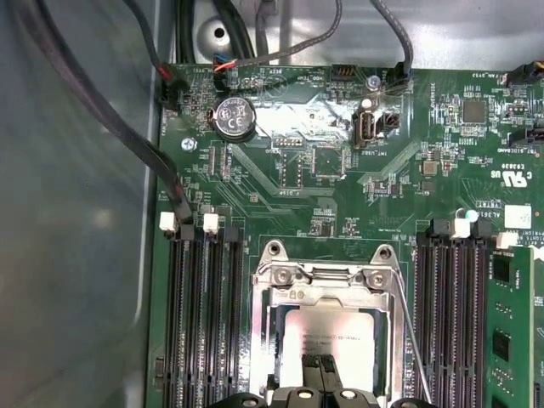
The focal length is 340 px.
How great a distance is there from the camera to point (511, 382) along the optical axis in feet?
0.472

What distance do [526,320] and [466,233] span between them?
1.62 inches

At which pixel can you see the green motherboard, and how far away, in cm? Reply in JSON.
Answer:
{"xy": [340, 169], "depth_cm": 17.3}

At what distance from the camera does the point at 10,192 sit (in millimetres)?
86

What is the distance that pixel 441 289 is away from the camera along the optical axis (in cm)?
16.4

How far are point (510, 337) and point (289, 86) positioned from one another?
0.155 meters

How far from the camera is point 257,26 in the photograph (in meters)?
0.194

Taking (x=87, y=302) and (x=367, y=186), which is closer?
(x=87, y=302)

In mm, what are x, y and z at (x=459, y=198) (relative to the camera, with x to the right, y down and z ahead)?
(95, -5, 170)

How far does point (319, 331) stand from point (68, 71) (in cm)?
14.2

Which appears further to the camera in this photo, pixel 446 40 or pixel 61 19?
pixel 446 40

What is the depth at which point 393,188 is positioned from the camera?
17.1cm

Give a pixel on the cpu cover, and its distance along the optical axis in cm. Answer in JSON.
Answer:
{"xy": [328, 294], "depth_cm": 16.3}

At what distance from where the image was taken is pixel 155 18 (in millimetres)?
172

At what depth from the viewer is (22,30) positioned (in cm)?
8.8

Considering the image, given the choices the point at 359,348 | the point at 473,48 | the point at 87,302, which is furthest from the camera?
the point at 473,48

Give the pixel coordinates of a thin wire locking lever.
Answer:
[411,336]

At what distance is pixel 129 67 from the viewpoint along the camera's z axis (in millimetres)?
149

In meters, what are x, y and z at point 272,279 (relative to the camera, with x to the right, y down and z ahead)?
(0.000, 0.035, 0.166)

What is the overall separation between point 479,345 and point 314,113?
140 millimetres
